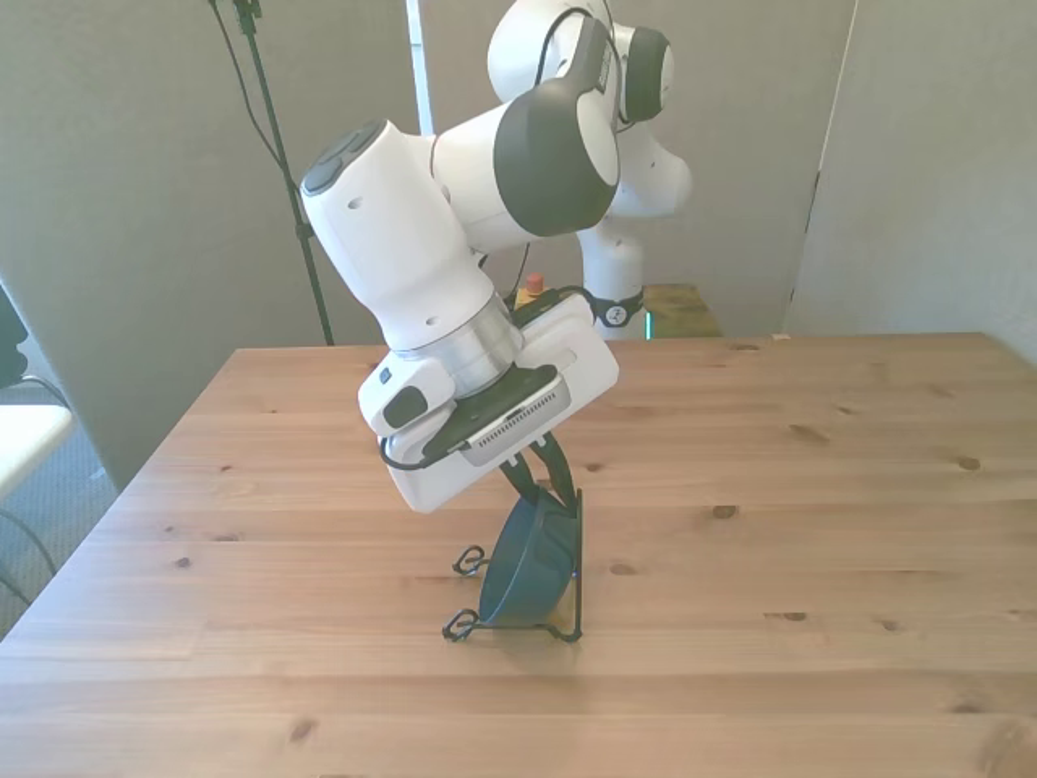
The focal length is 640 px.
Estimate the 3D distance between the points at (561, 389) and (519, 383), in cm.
3.5
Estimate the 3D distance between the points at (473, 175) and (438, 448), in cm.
19.8
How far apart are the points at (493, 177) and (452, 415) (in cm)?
17.3
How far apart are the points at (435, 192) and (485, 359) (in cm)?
11.5
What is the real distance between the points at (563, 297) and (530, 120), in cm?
13.6
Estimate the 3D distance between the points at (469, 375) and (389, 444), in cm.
7.9
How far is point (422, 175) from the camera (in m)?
0.406
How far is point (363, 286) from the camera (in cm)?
41.3
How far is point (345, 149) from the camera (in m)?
0.388
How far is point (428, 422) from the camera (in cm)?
46.0
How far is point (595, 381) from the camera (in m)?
0.508
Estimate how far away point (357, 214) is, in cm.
38.6
